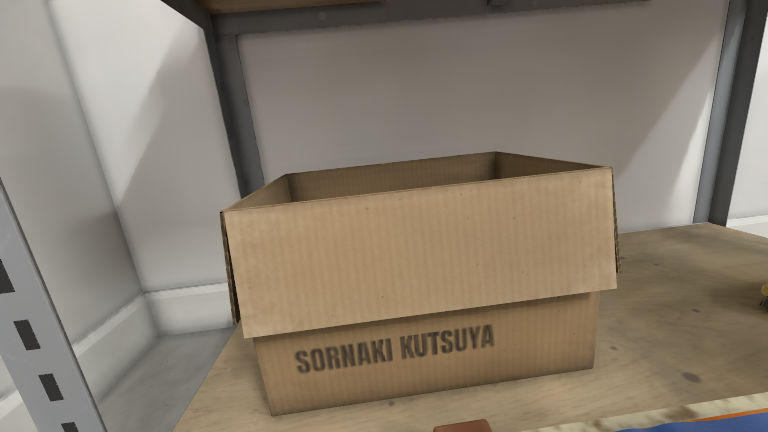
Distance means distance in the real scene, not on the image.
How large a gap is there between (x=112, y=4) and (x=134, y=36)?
0.054 m

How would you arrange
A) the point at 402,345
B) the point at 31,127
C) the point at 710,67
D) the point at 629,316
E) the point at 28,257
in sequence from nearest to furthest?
the point at 28,257 → the point at 402,345 → the point at 629,316 → the point at 31,127 → the point at 710,67

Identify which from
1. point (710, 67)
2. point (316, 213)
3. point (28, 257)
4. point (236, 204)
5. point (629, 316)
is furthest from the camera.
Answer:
point (710, 67)

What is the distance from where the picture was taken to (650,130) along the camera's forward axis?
0.656 meters

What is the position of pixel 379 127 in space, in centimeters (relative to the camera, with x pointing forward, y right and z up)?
(60.9, -0.9, 17.1)

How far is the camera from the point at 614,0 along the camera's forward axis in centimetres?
58.0

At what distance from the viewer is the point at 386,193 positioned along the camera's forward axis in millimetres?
275

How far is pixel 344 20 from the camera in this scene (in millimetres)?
552

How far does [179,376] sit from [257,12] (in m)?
0.639

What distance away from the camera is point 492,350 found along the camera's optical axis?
32.7 centimetres

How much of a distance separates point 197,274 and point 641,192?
0.968 meters

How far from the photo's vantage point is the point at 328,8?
54.5 cm

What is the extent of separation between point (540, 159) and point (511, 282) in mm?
187

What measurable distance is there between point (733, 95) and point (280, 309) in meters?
0.941

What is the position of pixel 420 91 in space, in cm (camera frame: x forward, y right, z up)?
(59.9, 6.9, 23.7)

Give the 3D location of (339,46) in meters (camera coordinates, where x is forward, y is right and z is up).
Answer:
(0.568, -0.080, 0.305)

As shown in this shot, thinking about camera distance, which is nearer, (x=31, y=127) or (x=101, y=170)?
(x=31, y=127)

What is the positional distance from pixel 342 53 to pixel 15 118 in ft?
1.607

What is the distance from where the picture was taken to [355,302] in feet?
0.915

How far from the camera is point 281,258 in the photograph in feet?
0.888

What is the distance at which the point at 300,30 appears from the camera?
1.824ft

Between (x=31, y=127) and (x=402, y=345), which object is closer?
(x=402, y=345)

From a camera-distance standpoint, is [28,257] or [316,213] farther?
[316,213]
